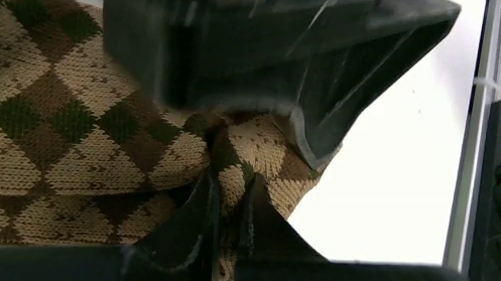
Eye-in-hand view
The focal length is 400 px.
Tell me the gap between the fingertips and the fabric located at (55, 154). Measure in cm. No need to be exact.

6 centimetres.

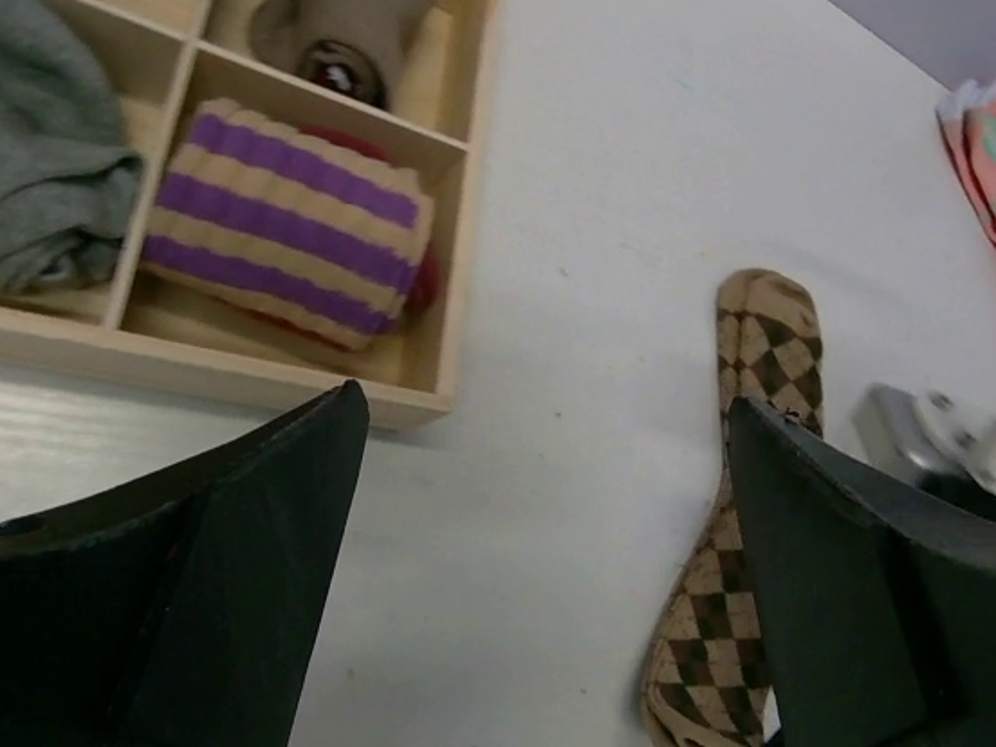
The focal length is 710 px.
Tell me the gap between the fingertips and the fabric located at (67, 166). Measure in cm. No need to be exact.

18 centimetres.

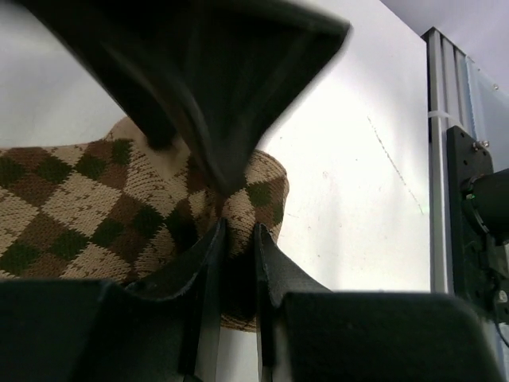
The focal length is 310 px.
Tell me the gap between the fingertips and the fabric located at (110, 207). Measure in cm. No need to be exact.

6 centimetres.

